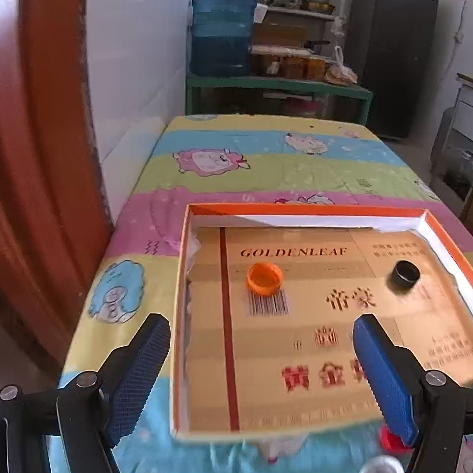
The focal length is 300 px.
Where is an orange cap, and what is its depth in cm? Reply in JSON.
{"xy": [265, 278], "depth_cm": 26.5}
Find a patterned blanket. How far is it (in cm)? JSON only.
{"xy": [270, 159], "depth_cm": 48.7}
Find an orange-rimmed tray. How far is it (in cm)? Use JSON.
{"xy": [435, 318], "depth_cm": 25.2}
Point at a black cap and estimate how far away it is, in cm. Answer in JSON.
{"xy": [406, 277], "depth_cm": 27.4}
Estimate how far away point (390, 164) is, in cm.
54.2
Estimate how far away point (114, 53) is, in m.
0.270
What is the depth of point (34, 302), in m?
0.256
